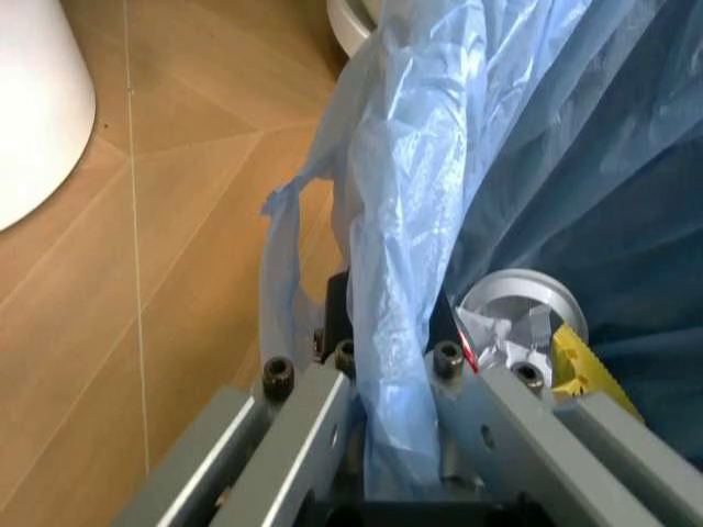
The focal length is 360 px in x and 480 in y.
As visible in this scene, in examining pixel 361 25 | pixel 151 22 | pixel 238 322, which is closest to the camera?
pixel 238 322

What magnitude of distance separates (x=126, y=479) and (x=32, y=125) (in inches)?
13.60

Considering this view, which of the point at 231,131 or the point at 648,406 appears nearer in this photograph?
the point at 648,406

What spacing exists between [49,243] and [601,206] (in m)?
0.610

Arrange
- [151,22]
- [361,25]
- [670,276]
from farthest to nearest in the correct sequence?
[151,22]
[361,25]
[670,276]

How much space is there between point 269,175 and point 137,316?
239 mm

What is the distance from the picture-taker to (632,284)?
0.212 m

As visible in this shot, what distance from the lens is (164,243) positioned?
0.497 metres

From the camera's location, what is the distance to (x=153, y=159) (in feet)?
1.786

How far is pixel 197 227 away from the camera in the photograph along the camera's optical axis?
0.512 m

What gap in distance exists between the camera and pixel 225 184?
1.788 feet

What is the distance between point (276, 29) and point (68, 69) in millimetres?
349

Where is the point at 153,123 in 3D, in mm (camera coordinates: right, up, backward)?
(-313, 169, -570)

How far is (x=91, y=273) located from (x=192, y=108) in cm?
25.2

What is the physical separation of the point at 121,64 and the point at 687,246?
74.9 centimetres

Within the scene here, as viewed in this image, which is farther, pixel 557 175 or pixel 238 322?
pixel 238 322

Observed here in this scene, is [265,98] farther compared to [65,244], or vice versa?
[265,98]

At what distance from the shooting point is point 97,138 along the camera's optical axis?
0.545 metres

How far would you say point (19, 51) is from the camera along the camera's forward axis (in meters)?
0.406

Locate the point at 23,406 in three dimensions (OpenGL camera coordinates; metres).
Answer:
(-0.370, -0.122, -0.404)

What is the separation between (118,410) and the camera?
41.4 centimetres

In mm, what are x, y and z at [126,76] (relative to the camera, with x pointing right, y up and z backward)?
(-374, 238, -599)

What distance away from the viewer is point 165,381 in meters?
0.431
